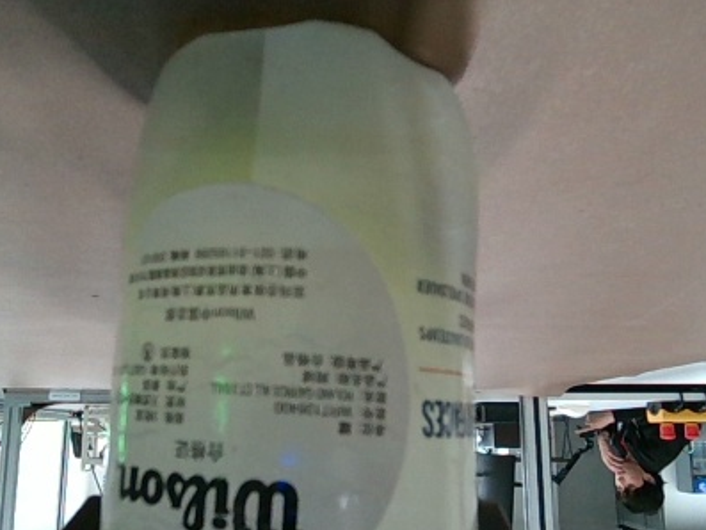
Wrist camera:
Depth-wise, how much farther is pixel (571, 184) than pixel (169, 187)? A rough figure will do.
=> The camera's distance to pixel (571, 184) is greater than its distance to pixel (169, 187) by 8 cm.
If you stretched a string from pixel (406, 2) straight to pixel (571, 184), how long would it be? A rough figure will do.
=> Straight-line distance, pixel (406, 2) to pixel (571, 184): 10 cm.
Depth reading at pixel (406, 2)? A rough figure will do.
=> The z-distance from the camera to pixel (406, 2) is 12 cm.
